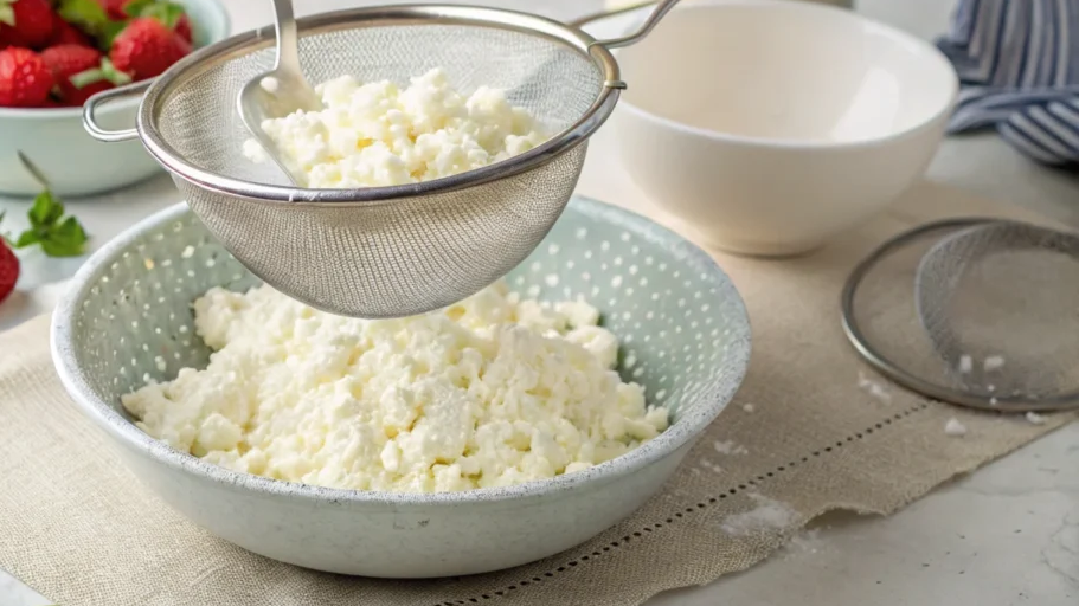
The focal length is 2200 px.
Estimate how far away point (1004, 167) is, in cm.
94.8
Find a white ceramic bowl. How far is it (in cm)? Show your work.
Location: (776, 117)
Opposite edges: (616, 114), (943, 124)
Size in pixels = √((943 − 616)² + (124 − 114)²) = 327 px
Actual size ≈ 13.2 cm
Distance from the camera = focal length × actual size ÷ size in pixels = 2200 × 13.2 ÷ 327 = 88.8 cm
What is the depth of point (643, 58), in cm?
91.0
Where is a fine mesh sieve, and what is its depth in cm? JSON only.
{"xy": [408, 217], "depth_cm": 67.9}
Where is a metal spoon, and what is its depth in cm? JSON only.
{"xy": [286, 69], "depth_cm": 76.1}
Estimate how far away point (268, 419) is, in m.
0.71
